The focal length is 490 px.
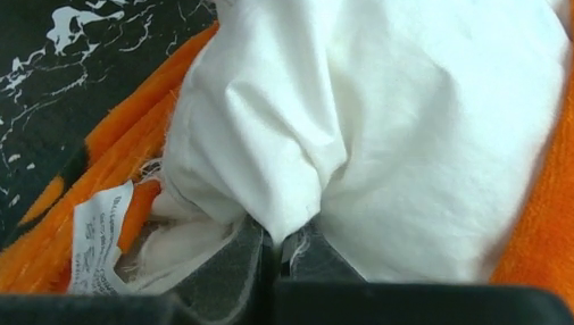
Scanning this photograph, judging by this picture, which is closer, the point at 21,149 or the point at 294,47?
the point at 294,47

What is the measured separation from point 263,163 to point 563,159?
0.080 meters

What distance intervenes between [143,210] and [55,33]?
0.259 meters

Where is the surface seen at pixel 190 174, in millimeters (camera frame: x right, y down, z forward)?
(-26, 3, 136)

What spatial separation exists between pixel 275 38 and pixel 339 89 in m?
0.022

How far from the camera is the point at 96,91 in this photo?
35.7 cm

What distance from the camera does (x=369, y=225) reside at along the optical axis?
13.0cm

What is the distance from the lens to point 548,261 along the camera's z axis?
0.120m

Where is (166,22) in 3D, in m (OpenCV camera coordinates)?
(-0.094, -0.110, 0.389)

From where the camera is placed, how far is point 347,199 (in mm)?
132

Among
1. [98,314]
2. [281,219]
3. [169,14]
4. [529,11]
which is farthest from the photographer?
[169,14]

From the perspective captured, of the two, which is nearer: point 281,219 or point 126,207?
point 281,219

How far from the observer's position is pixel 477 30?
5.33 inches

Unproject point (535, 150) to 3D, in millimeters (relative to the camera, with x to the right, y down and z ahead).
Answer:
(68, -3, 131)

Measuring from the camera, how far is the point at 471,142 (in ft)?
0.414

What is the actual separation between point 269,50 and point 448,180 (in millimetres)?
57

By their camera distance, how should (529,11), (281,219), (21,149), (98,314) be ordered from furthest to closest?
(21,149), (529,11), (281,219), (98,314)

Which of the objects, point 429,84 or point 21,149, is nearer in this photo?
point 429,84

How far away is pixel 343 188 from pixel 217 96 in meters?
0.041

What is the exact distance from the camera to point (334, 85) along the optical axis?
0.132 metres

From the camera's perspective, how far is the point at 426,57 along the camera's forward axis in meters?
0.129

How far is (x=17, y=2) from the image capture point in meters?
0.359

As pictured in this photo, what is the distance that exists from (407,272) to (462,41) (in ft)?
0.211
